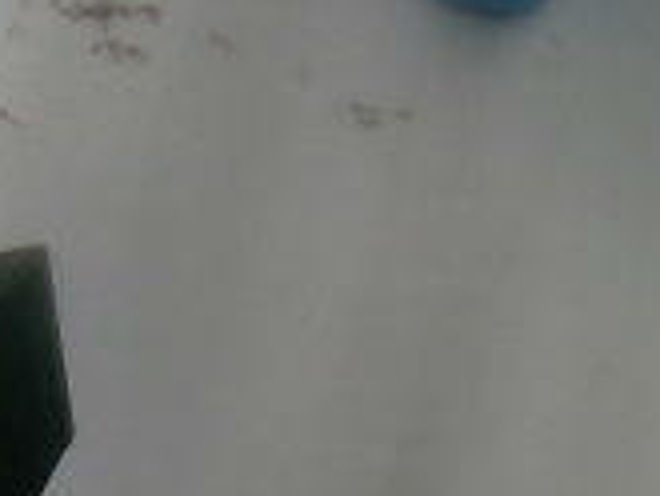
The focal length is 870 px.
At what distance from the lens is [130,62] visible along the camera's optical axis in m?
0.236

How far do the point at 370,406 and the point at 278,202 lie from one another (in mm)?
58

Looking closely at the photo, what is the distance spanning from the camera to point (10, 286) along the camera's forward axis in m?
0.086

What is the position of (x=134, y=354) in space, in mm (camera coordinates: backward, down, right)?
(-226, 27, -50)

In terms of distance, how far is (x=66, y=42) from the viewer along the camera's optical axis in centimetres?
23.8

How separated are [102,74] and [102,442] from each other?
0.097 metres

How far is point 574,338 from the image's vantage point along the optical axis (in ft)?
0.726

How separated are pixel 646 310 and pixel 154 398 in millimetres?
129

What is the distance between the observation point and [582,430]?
218 millimetres

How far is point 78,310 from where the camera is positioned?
8.97 inches

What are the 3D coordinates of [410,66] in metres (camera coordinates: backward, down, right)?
(-0.233, -0.049, 0.022)

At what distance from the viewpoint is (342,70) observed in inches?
9.20

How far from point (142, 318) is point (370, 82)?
86 millimetres

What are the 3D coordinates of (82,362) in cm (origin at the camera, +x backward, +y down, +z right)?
(-22.6, 2.9, -6.3)

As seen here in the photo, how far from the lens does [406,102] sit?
0.761 ft

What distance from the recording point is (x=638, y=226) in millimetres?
225

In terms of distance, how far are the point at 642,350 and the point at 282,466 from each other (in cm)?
9.7

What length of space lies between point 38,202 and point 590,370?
0.150m
